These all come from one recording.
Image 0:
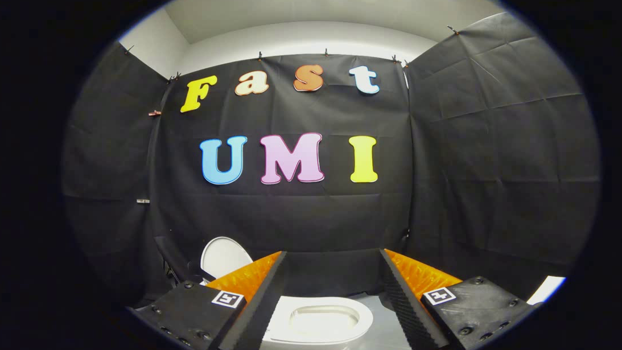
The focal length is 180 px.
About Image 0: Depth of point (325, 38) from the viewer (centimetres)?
100.8 cm.
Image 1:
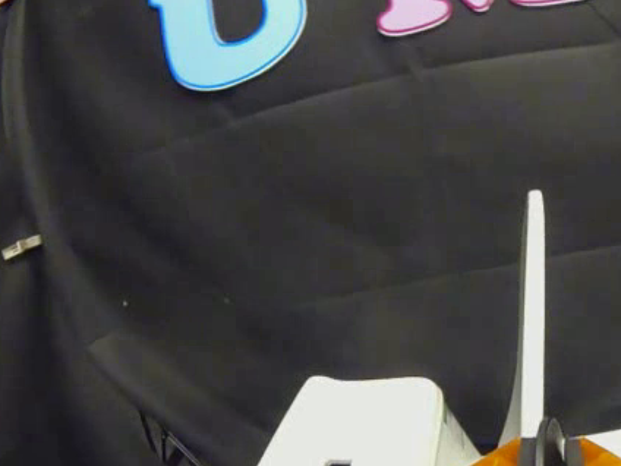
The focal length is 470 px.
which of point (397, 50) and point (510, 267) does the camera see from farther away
Point (510, 267).
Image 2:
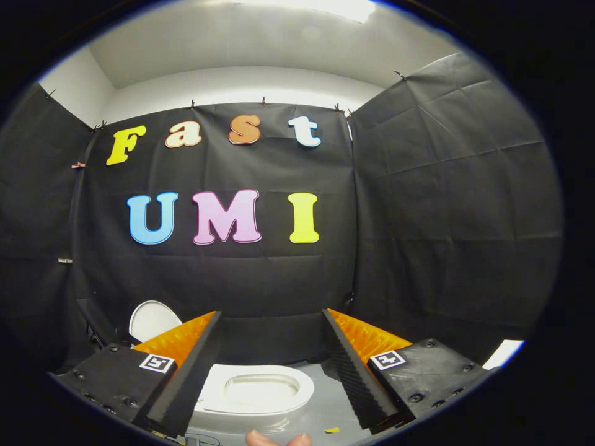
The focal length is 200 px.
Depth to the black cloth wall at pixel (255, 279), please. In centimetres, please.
99.2 cm.
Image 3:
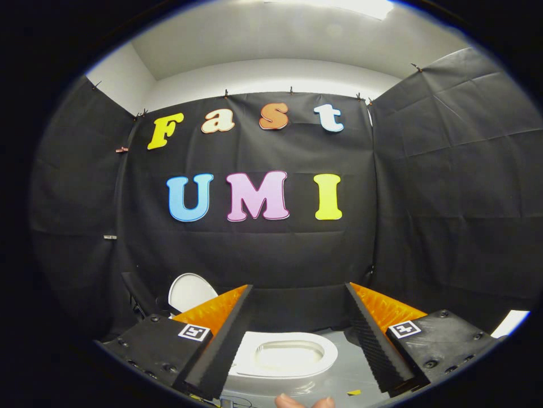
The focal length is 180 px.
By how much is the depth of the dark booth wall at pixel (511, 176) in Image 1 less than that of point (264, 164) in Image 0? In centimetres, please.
26.7 cm.
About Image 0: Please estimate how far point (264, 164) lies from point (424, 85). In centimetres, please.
111.6 cm.
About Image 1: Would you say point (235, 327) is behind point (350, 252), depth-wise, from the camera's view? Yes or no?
Yes.
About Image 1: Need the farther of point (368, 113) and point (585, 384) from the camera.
Point (585, 384).
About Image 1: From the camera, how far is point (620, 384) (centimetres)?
87.1 cm.
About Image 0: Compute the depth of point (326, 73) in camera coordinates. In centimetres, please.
99.3 cm.
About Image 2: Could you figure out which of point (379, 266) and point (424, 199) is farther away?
Point (379, 266).
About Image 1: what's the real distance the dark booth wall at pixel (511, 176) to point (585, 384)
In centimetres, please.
60.3 cm.
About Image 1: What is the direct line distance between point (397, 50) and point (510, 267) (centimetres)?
49.7 cm.
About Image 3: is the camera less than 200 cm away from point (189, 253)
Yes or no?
Yes.
